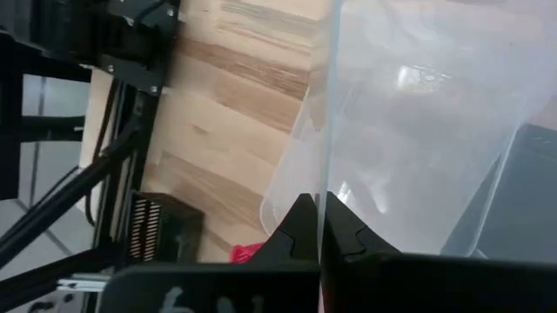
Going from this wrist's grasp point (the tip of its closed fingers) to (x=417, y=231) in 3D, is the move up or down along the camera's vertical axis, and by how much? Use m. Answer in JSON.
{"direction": "down", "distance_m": 0.054}

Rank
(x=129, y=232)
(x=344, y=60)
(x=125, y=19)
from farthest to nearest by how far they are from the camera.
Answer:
(x=129, y=232) > (x=125, y=19) > (x=344, y=60)

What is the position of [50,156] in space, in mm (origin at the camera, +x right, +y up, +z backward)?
(-1756, 9, -2138)

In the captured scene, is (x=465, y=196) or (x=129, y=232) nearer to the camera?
(x=465, y=196)

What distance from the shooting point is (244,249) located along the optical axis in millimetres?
333

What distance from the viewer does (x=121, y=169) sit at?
482 mm

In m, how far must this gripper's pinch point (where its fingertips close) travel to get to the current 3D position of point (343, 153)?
0.206

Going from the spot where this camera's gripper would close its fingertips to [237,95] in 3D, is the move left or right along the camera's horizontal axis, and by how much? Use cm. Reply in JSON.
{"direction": "left", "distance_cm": 6.7}

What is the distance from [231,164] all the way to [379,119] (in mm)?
205

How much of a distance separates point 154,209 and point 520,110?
0.463 meters

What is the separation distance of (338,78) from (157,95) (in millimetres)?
265

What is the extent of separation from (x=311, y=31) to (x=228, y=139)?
0.173 meters

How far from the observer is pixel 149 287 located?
0.111 feet

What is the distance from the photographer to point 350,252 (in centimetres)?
6.3

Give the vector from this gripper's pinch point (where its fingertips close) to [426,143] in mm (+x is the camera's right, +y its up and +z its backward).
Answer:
(128, 32, -156)

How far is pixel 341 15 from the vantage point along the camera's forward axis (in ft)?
0.973

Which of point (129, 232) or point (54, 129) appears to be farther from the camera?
point (54, 129)

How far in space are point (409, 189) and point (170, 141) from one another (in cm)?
34.9

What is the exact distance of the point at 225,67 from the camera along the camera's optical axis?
37.8 centimetres

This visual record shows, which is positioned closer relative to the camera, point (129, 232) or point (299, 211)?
point (299, 211)

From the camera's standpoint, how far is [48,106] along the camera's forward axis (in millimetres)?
2215

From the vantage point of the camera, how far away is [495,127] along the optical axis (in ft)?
0.784

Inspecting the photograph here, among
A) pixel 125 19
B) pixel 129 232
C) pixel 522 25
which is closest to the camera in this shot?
pixel 522 25

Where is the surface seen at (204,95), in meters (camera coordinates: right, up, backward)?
(-0.106, 0.090, -0.400)

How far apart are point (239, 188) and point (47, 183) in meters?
2.551

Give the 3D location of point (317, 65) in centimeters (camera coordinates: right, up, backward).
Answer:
(4.2, 10.4, -31.5)

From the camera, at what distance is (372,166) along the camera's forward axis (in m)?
0.291
